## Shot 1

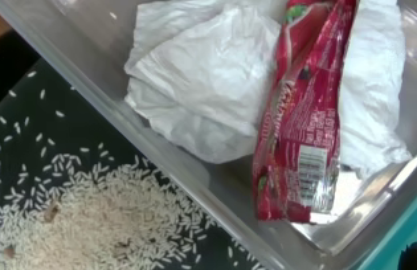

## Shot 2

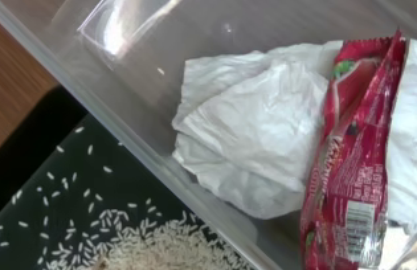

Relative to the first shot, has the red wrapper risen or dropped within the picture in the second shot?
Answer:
Dropped
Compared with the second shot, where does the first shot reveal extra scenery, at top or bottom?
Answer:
Bottom
